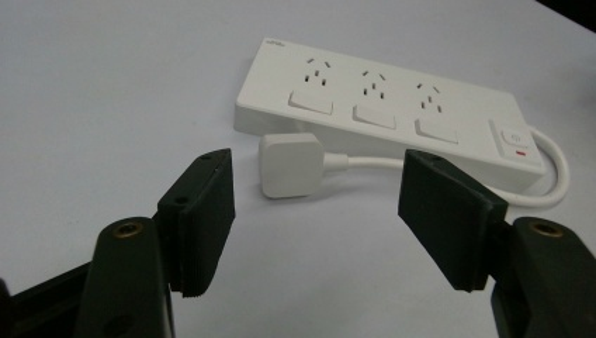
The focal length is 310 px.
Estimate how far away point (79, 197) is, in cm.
16.9
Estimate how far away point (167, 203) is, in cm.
7.1
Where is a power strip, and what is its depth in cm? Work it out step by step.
Position in the image: (380, 109)
Opposite edges: (245, 82), (536, 146)
Size in pixels = √((536 − 245)² + (146 − 82)²) = 298 px
True size ≈ 21.0 cm
Depth = focal length × true size / size in pixels = 310 × 21.0 / 298 = 21.8 cm
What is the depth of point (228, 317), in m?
0.144
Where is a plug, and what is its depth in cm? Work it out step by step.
Position in the image: (294, 161)
Opposite edges: (260, 166), (346, 166)
Size in pixels = 346 − 260 = 86 px
True size ≈ 5.2 cm
Depth = focal length × true size / size in pixels = 310 × 5.2 / 86 = 18.7 cm
